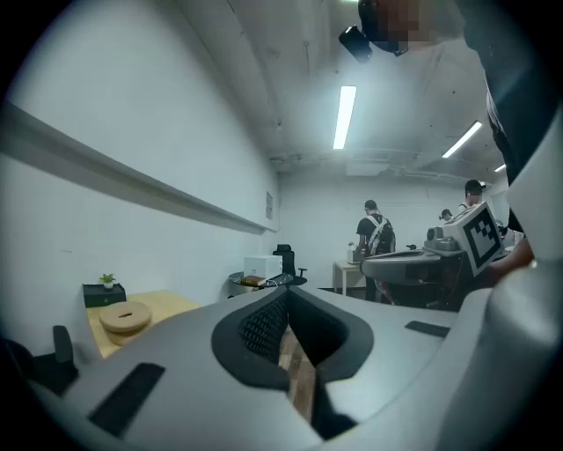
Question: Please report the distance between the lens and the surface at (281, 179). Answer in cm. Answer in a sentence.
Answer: The camera is separated from the surface at (281, 179) by 350 cm.

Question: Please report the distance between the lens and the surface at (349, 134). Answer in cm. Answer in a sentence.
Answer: The camera is separated from the surface at (349, 134) by 210 cm.

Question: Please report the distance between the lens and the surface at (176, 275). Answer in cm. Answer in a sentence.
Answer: The camera is separated from the surface at (176, 275) by 88 cm.

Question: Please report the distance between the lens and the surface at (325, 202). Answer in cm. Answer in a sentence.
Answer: The camera is separated from the surface at (325, 202) by 318 cm.

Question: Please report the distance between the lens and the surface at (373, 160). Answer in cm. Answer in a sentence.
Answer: The camera is separated from the surface at (373, 160) by 251 cm.

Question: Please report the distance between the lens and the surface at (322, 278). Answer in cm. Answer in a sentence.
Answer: The camera is separated from the surface at (322, 278) by 295 cm.

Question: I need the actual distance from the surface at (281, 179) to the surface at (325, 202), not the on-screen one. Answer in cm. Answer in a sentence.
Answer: Going straight from the surface at (281, 179) to the surface at (325, 202) covers 133 cm.

